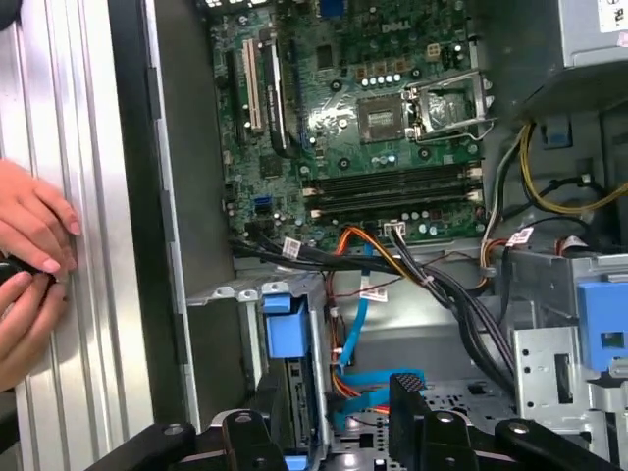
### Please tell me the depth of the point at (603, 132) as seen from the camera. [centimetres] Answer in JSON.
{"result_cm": 34.5}

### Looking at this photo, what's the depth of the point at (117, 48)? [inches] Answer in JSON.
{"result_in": 9.2}

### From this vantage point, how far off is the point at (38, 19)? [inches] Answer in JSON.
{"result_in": 17.2}

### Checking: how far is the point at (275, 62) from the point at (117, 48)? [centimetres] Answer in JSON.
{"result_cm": 11.9}

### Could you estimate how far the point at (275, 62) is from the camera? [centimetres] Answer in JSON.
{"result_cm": 30.8}

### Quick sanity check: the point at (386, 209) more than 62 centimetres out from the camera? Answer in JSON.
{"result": false}

